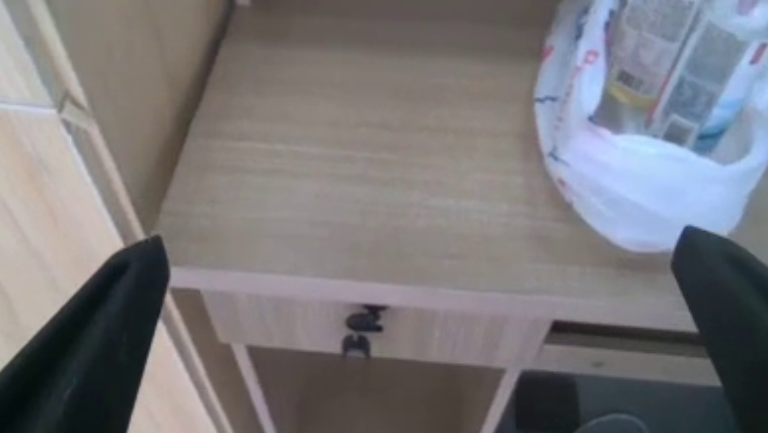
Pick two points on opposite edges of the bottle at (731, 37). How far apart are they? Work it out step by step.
Real span ≈ 5.2 cm
Endpoints: (699, 17), (767, 59)
Apparent span = √((767 − 699)² + (59 − 17)²) = 80 px
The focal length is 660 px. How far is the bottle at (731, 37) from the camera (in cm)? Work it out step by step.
Depth = focal length × real span ÷ apparent span = 660 × 5.2 ÷ 80 = 42.9 cm
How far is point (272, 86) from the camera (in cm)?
61.3
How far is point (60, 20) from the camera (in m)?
0.41
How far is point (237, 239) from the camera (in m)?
0.51
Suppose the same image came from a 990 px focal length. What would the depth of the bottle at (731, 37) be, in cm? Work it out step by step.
Depth = focal length × real span ÷ apparent span = 990 × 5.2 ÷ 80 = 64.3 cm
